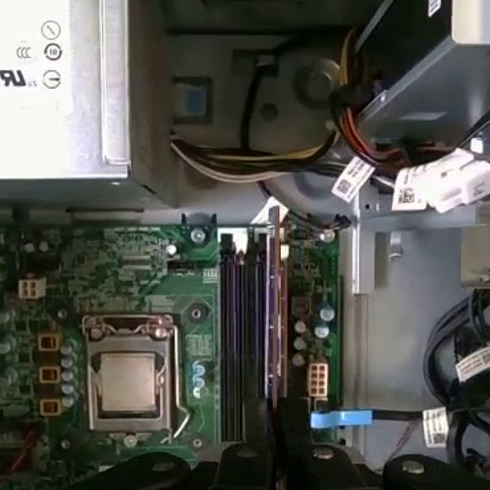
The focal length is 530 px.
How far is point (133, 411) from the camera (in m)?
0.294
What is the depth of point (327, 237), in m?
0.293
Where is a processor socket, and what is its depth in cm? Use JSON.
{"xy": [134, 359], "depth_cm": 29.0}
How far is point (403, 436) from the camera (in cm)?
31.7
